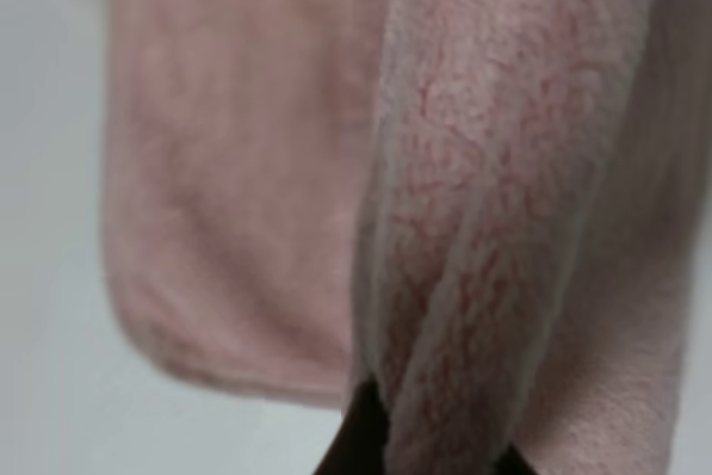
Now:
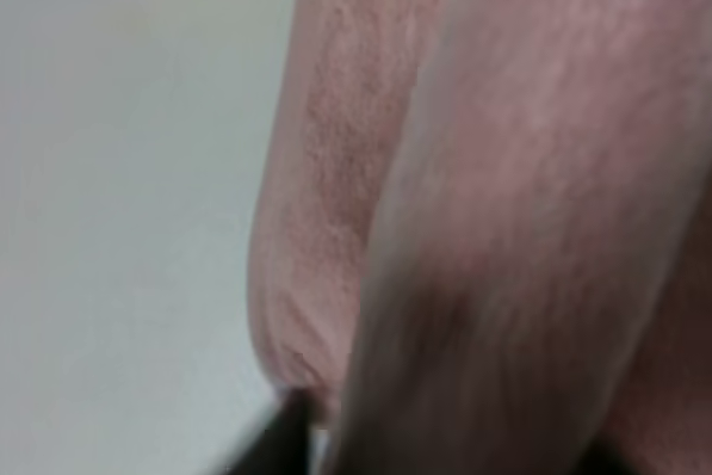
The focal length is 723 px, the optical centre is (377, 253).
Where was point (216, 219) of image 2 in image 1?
[67, 193]
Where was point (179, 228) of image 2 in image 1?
[36, 205]
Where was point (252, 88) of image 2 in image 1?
[84, 77]
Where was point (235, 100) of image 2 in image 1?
[71, 88]
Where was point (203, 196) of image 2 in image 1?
[53, 174]
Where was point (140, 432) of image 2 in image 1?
[25, 387]
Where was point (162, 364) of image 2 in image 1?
[37, 325]
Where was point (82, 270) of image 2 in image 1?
out of view
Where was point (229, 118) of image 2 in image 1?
[68, 104]
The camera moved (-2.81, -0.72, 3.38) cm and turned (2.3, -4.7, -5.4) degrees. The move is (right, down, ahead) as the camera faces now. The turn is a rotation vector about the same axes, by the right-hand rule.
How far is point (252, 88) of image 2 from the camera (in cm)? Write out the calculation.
Same point in image 1: (84, 77)
Lens distortion: small
Without the rotation = (84, 77) rotated by (-2.3, 4.7, 5.4) degrees = (169, 89)
Disparity in x = 169 - 252 = -83 px
Pixels from centre = 169 - 377 = -208 px
Depth = (focal length * move right - pixels from centre * move ahead) / disparity = (723 * (-2.81) - (-208) * 3.38) / (-83) = (-2031.63 - (-703.04)) / (-83) = -1328.59 / (-83) = 16.0 cm
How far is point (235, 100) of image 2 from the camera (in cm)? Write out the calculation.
Same point in image 1: (71, 88)
Lens distortion: small
Without the rotation = (71, 88) rotated by (-2.3, 4.7, 5.4) degrees = (156, 98)
Disparity in x = 156 - 235 = -79 px
Pixels from centre = 156 - 377 = -221 px
Depth = (focal length * move right - pixels from centre * move ahead) / disparity = (723 * (-2.81) - (-221) * 3.38) / (-79) = (-2031.63 - (-746.98)) / (-79) = -1284.65 / (-79) = 16.3 cm
